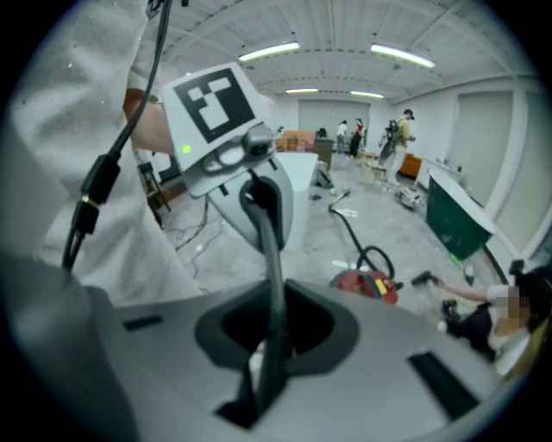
From the viewpoint of this photo, the spot at pixel (382, 245) is 1077 mm away.
From the look of it, the spot at pixel (302, 146) is 6020 mm from the camera.
From the camera's viewpoint, the closer of the spot at pixel (371, 128) and the spot at pixel (398, 247) is the spot at pixel (398, 247).
Going straight from the spot at pixel (302, 179) to the spot at pixel (353, 241) covers 785 mm.
